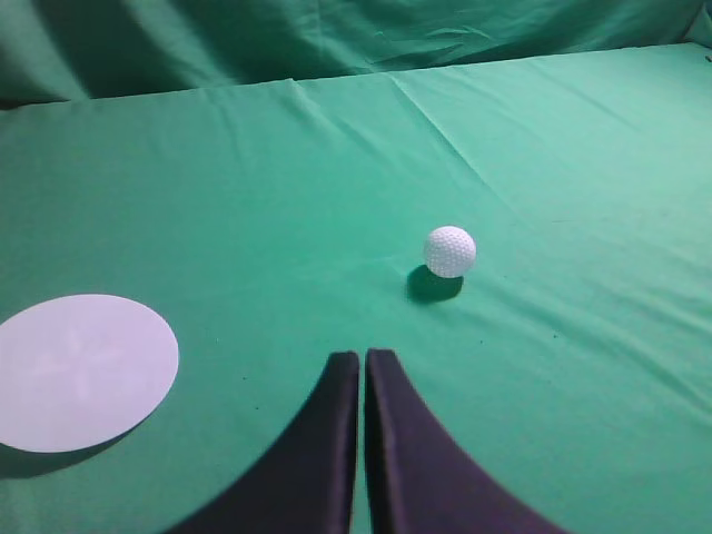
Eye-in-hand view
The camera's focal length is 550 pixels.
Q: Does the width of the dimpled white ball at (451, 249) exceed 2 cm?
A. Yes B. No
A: A. Yes
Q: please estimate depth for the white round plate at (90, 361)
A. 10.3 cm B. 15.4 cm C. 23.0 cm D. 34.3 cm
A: D. 34.3 cm
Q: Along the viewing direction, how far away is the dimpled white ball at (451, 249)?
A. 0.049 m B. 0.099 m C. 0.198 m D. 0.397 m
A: D. 0.397 m
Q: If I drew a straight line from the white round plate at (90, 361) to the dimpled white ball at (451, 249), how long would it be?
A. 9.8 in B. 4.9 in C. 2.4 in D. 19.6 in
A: A. 9.8 in
